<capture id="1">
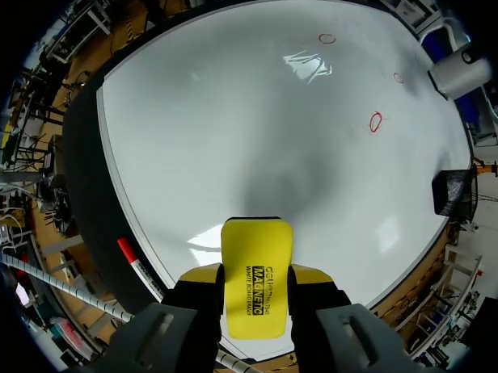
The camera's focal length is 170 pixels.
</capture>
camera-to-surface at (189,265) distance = 18 cm
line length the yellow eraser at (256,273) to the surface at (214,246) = 9 cm
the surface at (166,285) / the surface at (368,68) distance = 45 cm
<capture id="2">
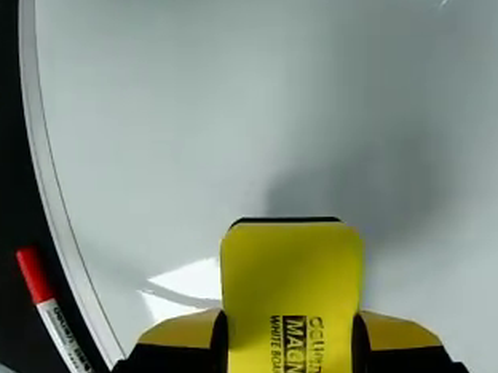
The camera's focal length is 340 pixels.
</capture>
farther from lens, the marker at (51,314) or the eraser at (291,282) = the marker
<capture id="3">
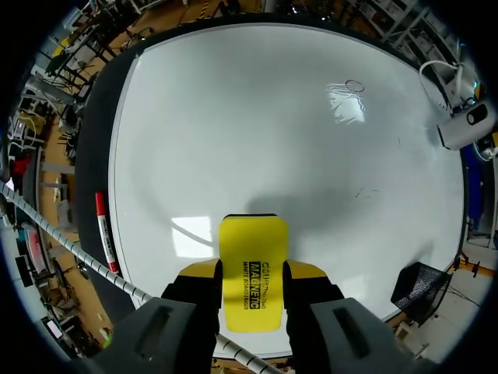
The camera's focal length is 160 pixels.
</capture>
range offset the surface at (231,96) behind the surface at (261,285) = 8 cm
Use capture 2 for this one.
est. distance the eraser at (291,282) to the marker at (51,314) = 18 cm
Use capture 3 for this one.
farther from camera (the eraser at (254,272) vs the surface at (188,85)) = the surface at (188,85)
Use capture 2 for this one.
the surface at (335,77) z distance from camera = 17 cm
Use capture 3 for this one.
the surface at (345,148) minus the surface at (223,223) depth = 7 cm
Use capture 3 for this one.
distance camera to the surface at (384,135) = 17 cm
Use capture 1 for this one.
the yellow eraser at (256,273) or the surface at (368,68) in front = the yellow eraser at (256,273)
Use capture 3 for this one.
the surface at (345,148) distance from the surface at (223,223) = 17 cm
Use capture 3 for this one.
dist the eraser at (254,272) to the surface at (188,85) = 23 cm
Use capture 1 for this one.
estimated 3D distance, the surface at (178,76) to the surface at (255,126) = 13 cm
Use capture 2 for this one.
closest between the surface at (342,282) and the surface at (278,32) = the surface at (342,282)
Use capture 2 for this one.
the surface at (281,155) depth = 17 cm
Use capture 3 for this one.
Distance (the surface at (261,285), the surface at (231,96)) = 20 cm
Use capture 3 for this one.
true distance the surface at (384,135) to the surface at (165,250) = 34 cm
